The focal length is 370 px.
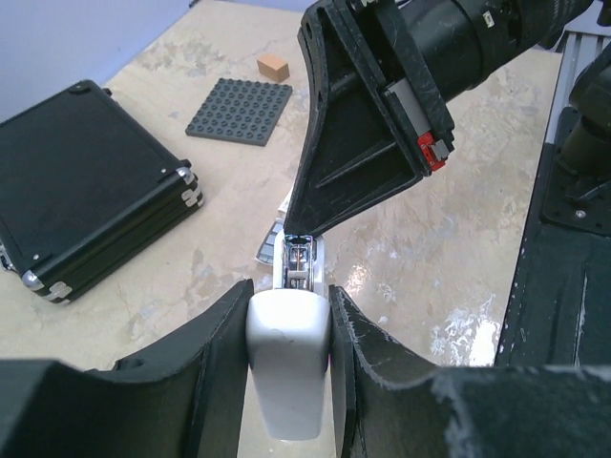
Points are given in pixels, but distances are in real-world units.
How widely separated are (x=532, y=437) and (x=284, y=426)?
0.15 m

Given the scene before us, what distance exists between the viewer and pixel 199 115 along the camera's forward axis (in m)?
0.56

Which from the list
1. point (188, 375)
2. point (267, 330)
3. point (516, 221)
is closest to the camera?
point (188, 375)

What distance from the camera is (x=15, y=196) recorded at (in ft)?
1.43

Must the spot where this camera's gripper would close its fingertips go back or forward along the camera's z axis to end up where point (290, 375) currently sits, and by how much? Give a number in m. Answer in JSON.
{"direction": "back", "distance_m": 0.021}

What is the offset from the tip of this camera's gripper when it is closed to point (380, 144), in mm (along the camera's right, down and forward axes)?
(45, -71, 50)

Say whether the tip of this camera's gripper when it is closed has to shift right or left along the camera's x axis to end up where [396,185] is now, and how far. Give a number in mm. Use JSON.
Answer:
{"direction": "right", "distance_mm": 54}

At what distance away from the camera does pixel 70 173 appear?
44.6 centimetres

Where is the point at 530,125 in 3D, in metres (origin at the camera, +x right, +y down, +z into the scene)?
(0.298, -0.145, 0.501)

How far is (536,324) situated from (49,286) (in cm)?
48.8

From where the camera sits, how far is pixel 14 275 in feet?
1.47

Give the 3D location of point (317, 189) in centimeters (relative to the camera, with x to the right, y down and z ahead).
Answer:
(0.3, -2.3, 20.5)

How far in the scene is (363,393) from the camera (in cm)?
6.3

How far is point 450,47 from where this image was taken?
0.18 meters

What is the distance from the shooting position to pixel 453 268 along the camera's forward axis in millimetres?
398

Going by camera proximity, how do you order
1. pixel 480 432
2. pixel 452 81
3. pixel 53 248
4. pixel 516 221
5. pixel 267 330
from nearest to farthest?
1. pixel 480 432
2. pixel 267 330
3. pixel 452 81
4. pixel 53 248
5. pixel 516 221

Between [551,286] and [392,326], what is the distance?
0.540 feet

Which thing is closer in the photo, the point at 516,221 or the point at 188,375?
the point at 188,375

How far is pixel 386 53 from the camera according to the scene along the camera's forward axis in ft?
0.59

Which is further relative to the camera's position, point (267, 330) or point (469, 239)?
point (469, 239)

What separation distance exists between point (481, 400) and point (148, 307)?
427 mm

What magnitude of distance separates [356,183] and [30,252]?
37.2 cm

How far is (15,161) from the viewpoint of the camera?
46.9 cm

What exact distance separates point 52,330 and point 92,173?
18.4cm

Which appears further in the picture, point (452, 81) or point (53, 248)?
point (53, 248)

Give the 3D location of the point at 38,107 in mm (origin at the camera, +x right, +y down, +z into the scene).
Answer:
(-392, -179, 528)

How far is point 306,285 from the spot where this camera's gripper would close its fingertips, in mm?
40
